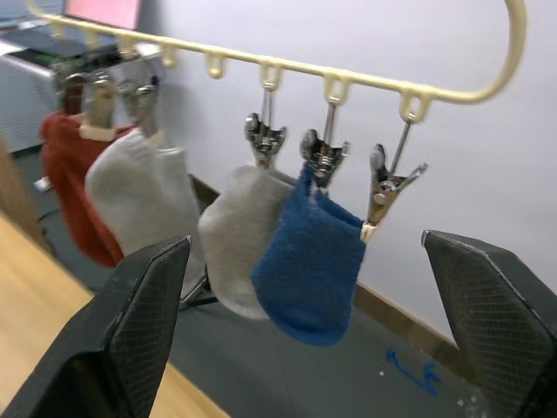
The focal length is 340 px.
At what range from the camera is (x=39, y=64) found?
0.908m

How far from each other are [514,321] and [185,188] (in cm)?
31.5

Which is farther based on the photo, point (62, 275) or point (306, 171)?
point (62, 275)

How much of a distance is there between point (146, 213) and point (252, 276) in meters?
0.116

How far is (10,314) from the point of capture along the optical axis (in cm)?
32.9

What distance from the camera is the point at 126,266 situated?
0.078m

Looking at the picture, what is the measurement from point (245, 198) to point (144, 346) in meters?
0.229

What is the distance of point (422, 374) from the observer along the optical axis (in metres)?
0.960

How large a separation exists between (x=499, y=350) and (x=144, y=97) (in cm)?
27.2

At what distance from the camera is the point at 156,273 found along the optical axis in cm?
7.9

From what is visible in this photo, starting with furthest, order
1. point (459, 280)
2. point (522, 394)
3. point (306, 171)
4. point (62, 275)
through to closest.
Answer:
point (62, 275), point (306, 171), point (459, 280), point (522, 394)

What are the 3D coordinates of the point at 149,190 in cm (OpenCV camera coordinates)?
(-11.9, -1.7, 30.4)

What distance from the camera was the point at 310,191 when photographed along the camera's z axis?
0.890 feet

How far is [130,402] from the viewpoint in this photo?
65 mm

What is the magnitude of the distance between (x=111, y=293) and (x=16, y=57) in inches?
46.57

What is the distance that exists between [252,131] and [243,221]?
0.096 m

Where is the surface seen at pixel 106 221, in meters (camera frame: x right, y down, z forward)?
(-0.154, 0.011, 0.296)

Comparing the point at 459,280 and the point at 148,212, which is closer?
the point at 459,280

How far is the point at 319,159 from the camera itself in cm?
25.6

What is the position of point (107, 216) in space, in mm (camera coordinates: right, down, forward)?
(-151, 6, 293)

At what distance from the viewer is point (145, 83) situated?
0.262m

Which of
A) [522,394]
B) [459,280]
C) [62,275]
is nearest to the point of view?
[522,394]
